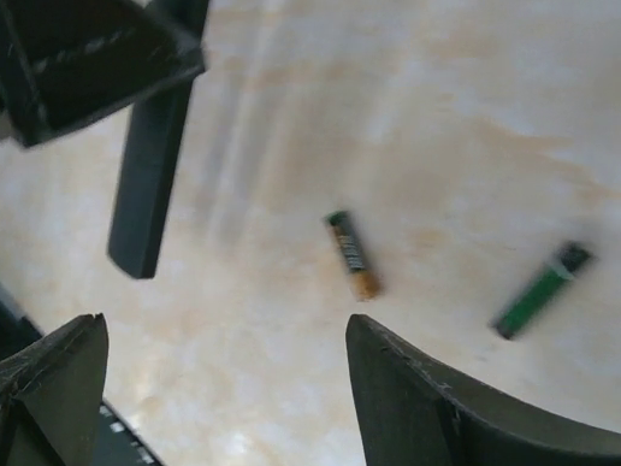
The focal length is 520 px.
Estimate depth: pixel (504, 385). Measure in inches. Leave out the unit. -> 8.4
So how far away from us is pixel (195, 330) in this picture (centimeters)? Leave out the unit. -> 30.5
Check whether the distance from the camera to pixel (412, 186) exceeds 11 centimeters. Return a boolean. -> True
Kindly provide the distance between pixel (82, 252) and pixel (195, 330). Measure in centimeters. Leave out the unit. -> 12.5
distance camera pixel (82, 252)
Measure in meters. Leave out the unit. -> 0.366
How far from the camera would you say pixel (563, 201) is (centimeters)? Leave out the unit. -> 20.2
